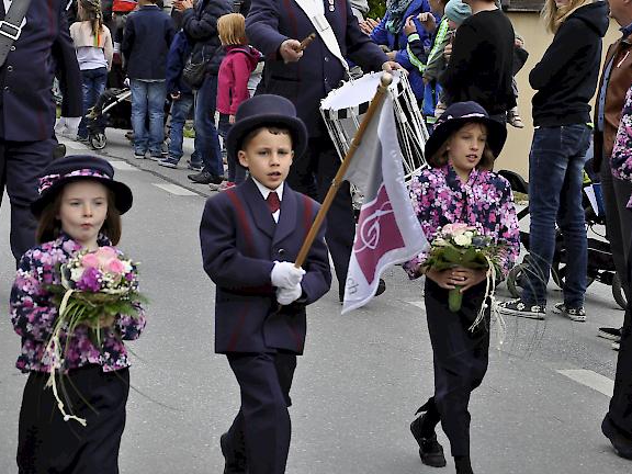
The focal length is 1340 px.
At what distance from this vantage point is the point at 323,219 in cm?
430

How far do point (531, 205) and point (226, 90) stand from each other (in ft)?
14.8

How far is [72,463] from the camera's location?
4135 mm

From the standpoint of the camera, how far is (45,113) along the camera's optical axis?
7372 millimetres

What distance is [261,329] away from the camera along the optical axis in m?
4.46

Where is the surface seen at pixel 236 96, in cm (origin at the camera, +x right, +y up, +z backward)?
(-72, 127, -1206)

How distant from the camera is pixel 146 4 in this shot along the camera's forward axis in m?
14.8

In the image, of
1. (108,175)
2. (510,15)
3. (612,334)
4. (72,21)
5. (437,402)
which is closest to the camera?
(108,175)

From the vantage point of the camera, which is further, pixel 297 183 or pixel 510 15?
pixel 510 15

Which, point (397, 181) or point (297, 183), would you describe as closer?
point (397, 181)

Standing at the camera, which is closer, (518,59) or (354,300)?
(354,300)

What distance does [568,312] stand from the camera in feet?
28.0

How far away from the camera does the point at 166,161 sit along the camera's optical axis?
1461 cm

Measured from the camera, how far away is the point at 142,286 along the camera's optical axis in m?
8.51

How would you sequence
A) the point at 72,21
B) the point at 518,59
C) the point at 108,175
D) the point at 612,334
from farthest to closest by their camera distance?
the point at 72,21
the point at 518,59
the point at 612,334
the point at 108,175

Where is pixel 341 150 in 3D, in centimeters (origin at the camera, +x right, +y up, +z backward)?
(15, 51, -795)

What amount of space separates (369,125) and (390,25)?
25.2 ft

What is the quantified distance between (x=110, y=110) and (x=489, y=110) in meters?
8.16

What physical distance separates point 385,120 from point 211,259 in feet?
2.43

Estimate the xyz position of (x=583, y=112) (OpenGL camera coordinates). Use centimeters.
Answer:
(164, 76, -817)

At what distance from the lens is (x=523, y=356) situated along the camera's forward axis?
754cm

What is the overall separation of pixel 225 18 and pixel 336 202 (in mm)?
4437

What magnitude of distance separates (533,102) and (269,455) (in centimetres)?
446
